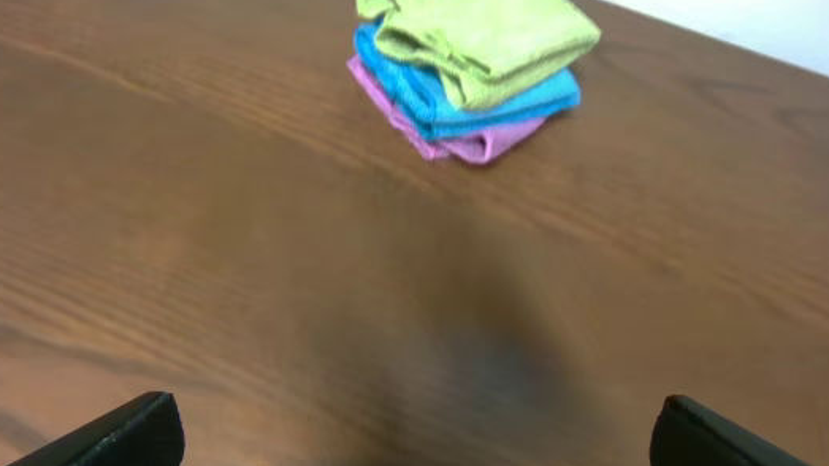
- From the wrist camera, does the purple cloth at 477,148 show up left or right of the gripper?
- Right.
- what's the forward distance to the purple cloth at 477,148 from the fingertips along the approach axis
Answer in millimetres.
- Around 303 millimetres.
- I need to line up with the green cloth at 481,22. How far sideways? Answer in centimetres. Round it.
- 5 centimetres right.
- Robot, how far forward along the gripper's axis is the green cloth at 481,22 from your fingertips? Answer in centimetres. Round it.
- Around 31 centimetres.
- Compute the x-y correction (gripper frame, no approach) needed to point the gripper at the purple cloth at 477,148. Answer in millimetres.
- 49 millimetres right; 36 millimetres down.
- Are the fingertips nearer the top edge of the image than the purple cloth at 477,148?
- No.
